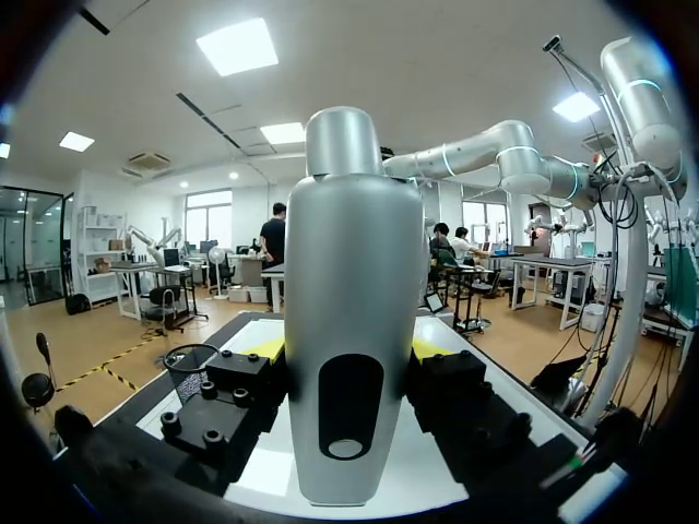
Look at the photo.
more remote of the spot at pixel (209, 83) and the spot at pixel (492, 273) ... the spot at pixel (492, 273)
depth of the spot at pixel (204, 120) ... 2.17 m
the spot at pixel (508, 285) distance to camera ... 3.47 m
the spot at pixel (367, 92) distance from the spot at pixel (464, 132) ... 1.75 m
